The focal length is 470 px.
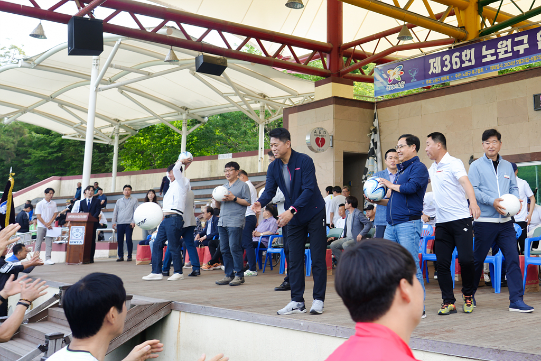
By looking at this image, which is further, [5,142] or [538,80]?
[5,142]

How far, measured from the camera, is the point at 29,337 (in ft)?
17.4

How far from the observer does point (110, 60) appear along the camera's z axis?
541 inches

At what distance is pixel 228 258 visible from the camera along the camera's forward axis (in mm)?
6648

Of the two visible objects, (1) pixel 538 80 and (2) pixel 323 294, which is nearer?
(2) pixel 323 294

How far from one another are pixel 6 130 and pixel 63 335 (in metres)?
35.0

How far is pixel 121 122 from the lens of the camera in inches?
917

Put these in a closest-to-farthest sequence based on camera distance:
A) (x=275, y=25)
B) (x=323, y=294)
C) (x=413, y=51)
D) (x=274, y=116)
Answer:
(x=323, y=294) → (x=275, y=25) → (x=413, y=51) → (x=274, y=116)

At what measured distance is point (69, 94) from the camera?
19.2m

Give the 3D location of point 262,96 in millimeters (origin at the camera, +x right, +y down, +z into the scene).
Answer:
(-298, -3272, 18234)

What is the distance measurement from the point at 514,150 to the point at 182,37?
7.91m

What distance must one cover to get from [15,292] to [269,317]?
6.37 feet

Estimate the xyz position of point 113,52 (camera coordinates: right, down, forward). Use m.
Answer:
(-4.50, -3.67, 13.39)

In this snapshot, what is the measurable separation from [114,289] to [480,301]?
14.6 ft

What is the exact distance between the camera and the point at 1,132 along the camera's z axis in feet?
112

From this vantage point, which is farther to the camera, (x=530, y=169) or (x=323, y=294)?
(x=530, y=169)

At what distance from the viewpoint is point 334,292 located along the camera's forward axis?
19.0ft

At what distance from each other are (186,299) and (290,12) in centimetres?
1047

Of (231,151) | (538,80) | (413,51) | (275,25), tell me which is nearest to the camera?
(538,80)

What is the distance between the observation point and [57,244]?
11438mm

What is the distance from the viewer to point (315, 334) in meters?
3.54

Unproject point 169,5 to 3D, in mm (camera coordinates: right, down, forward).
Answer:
(-2523, -4397, 11734)

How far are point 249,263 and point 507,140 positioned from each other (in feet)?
19.0
